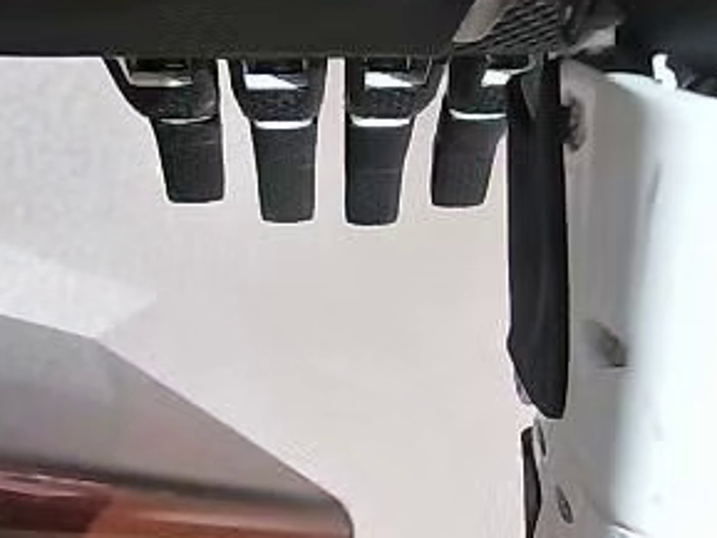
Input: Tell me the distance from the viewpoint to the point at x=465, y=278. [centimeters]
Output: 116.4 centimeters from the camera.
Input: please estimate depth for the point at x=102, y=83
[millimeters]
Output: I'd say 740 millimeters.
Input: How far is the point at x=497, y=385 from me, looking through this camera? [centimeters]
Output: Close to 124.2 centimeters.
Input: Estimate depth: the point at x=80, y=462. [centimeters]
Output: Its depth is about 34.2 centimeters.
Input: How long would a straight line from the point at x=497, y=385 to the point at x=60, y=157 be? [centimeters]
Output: I get 76.3 centimeters.
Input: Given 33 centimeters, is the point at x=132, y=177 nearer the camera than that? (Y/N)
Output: N
